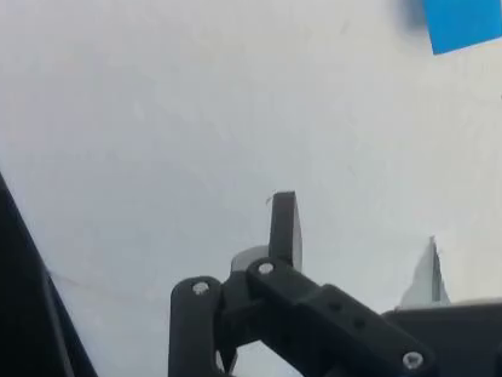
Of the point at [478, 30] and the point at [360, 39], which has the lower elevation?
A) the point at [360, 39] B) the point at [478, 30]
A)
